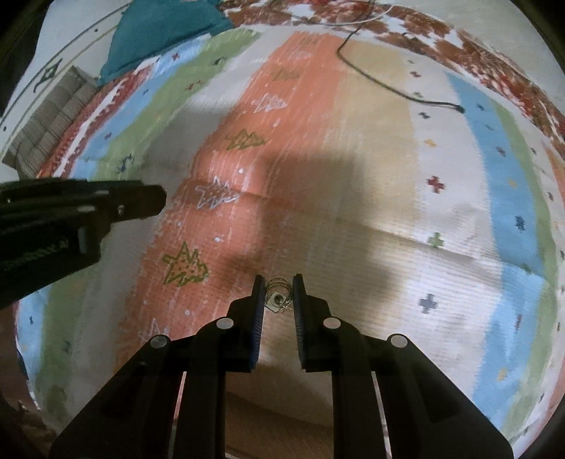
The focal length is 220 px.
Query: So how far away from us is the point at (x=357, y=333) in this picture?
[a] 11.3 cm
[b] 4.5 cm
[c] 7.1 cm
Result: c
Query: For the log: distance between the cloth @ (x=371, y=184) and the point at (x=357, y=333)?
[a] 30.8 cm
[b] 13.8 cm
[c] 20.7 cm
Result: b
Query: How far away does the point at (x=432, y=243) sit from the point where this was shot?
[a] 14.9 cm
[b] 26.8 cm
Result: a
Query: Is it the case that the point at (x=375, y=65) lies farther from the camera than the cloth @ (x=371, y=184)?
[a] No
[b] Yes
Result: b
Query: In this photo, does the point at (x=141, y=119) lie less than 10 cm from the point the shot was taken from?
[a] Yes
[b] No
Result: b
